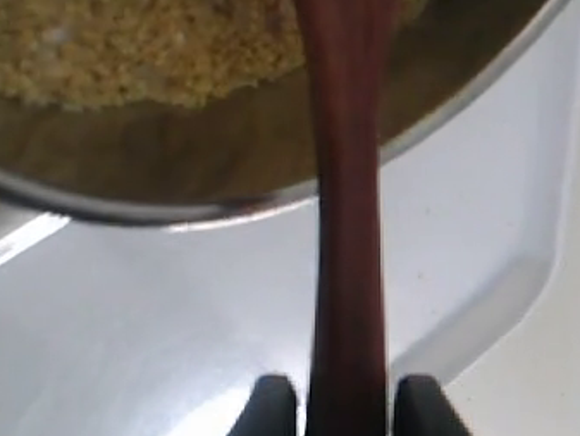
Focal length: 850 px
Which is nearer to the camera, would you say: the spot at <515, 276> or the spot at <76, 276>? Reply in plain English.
Closer: the spot at <76, 276>
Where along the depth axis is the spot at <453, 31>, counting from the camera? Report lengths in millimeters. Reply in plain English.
It's roughly 137 mm from the lens.
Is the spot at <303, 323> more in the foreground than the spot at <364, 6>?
No.
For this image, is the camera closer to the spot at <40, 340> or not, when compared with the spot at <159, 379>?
Yes.
